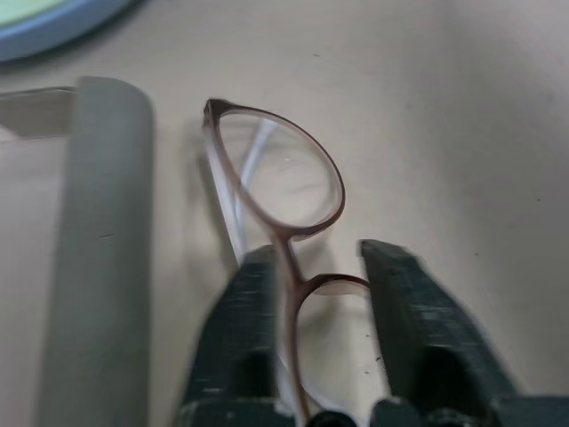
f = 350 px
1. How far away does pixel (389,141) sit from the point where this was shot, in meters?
0.142
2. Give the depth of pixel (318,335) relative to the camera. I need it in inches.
4.6
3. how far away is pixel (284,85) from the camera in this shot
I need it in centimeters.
15.5
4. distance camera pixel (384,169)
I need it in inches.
5.4
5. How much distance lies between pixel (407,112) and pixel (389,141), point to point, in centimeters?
1.7
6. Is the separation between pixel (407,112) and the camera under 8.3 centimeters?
no
